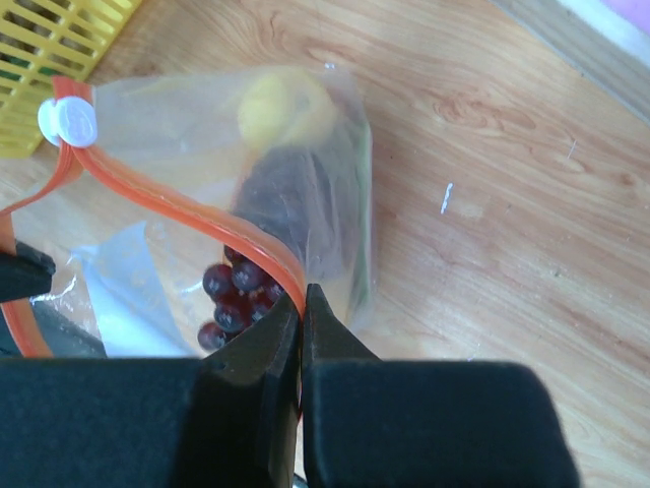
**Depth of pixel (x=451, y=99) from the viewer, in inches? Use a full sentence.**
Relative to the camera, pixel (x=451, y=99) sits at a depth of 13 in.

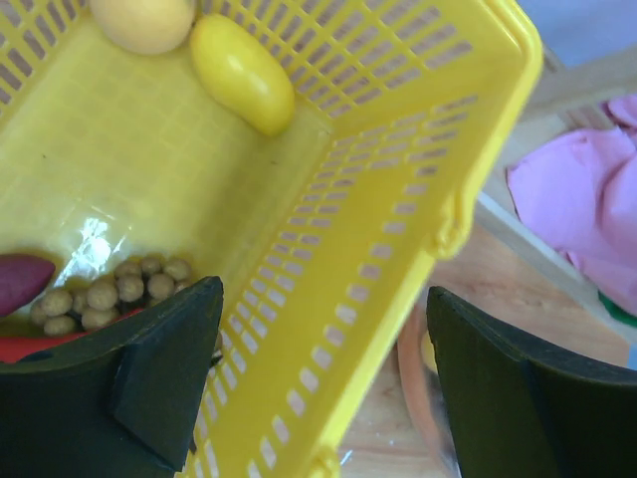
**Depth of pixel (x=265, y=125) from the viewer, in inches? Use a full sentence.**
Relative to the camera, pixel (x=265, y=125) sits at a depth of 15 in.

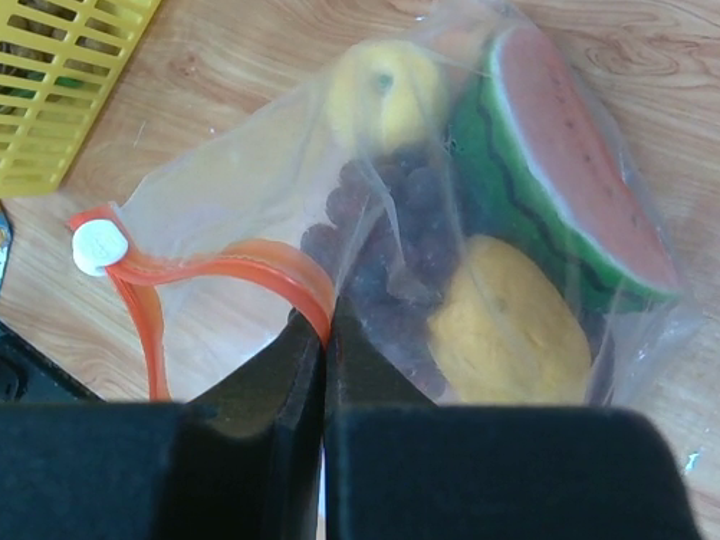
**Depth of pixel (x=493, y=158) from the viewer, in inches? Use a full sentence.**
Relative to the camera, pixel (x=493, y=158) sits at a depth of 11 in.

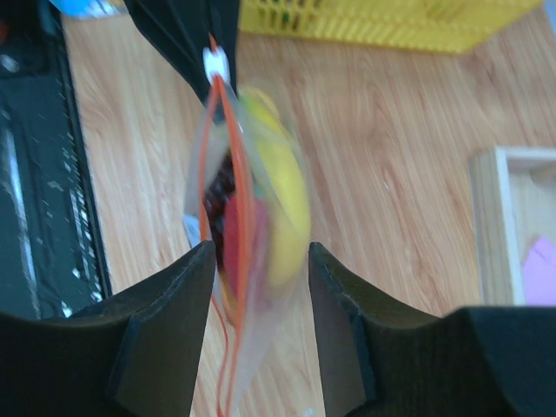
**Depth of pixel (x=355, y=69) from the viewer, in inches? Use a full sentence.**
Relative to the camera, pixel (x=355, y=69) sits at a depth of 18 in.

